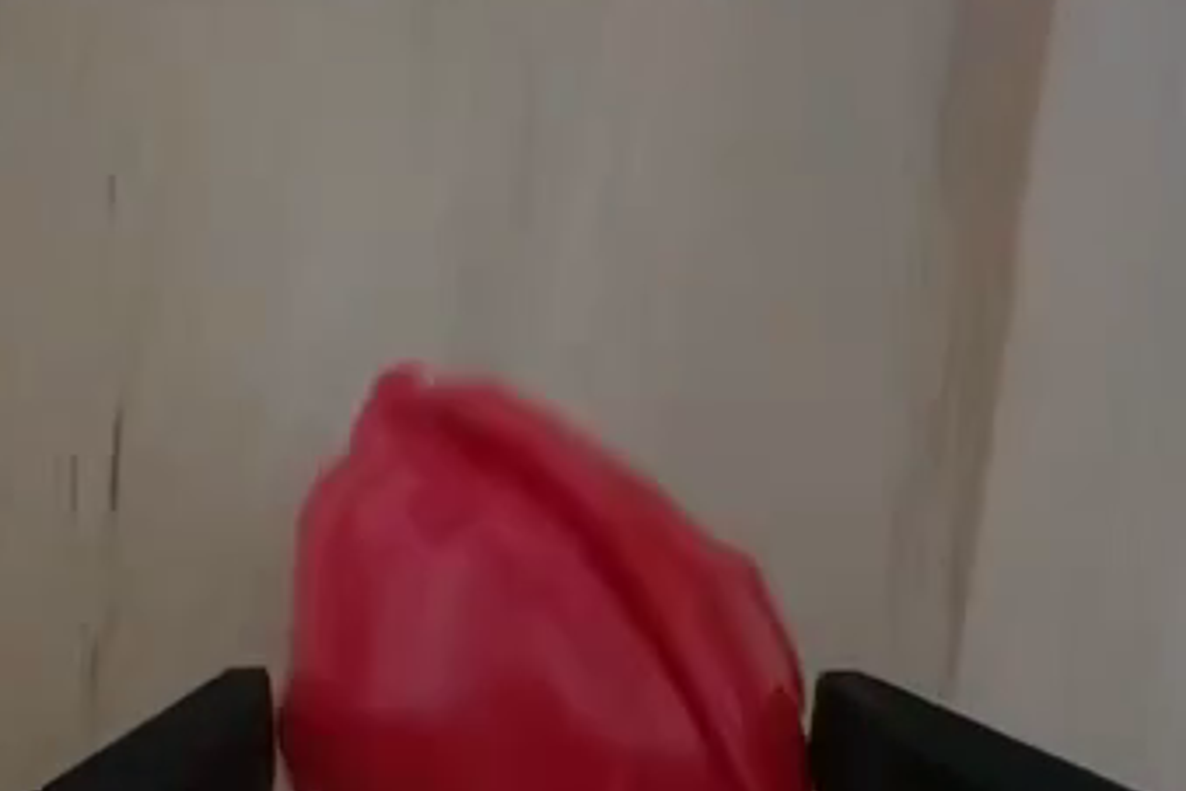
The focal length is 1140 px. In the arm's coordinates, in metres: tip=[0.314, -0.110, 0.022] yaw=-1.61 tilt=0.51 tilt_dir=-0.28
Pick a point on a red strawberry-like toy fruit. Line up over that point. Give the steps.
Red strawberry-like toy fruit: pixel (540, 789)
Spot straight below the gripper: (546, 733)
Error right in the picture ≈ -0.004 m
Error up in the picture ≈ -0.004 m
Picture right, in the arm's axes = (cos(yaw), sin(yaw)) = (cos(-1.61), sin(-1.61)) = (-0.039, -0.999)
Picture up, in the arm's axes = (-sin(yaw), cos(yaw)) = (0.999, -0.039)
Move = error right · picture right + error up · picture up = -0.004 · (-0.039, -0.999) + (-0.004) · (0.999, -0.039) = (-0.004, 0.004) m
Goal = tip + move = (0.314, -0.110) + (-0.004, 0.004) = (0.310, -0.106) m
Length of the move = √((-0.004)² + 0.004²) = 0.006 m
Lined up before moving (within 0.02 m)? 0.006 < 0.02, so yes
